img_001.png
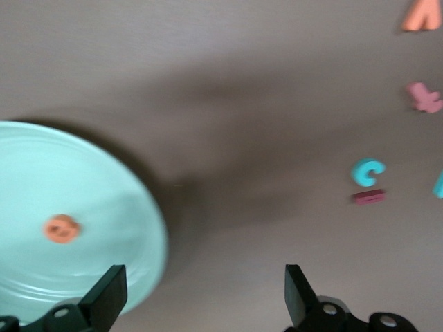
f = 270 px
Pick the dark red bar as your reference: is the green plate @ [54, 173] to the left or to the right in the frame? left
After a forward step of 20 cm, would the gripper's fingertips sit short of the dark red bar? No
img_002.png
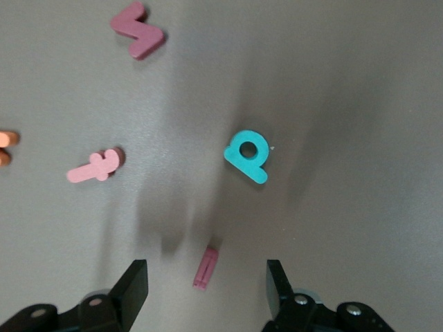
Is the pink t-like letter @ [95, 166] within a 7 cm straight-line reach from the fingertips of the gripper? No
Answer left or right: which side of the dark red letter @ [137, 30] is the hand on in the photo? right
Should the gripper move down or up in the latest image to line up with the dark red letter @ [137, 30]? up
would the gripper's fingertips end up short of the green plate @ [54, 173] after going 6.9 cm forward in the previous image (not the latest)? No
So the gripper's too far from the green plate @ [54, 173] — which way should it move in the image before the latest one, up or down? up
